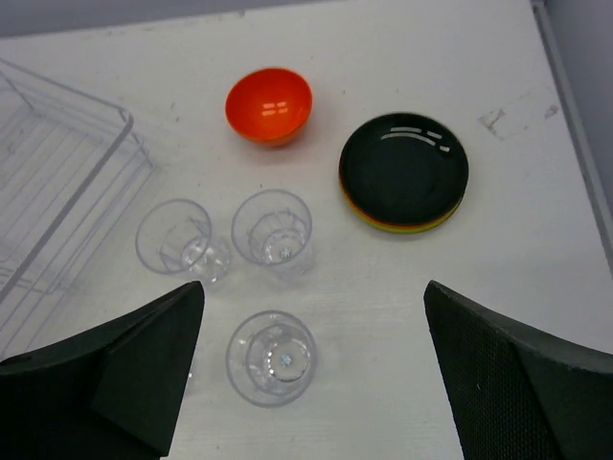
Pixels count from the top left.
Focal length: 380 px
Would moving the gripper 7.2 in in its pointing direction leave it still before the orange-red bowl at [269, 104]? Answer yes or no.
yes
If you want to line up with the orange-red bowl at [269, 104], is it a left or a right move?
The orange-red bowl at [269, 104]? left.
